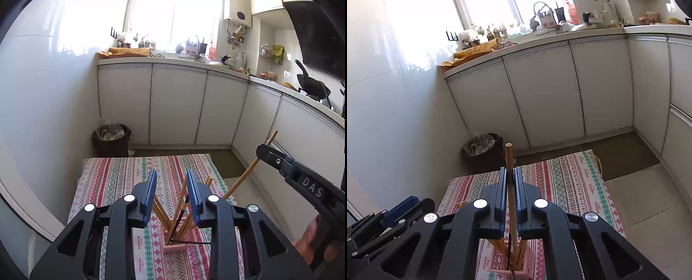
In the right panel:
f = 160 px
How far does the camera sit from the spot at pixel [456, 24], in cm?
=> It's roughly 114.0 cm from the lens.
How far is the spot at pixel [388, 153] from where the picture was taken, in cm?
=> It's 46.0 cm away.
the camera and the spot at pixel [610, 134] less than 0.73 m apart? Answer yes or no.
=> No.
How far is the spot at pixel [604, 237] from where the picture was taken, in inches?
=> About 2.2 in.
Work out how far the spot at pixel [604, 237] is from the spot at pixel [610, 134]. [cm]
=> My estimate is 118.6 cm.
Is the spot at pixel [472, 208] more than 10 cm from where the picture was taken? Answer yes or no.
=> No.
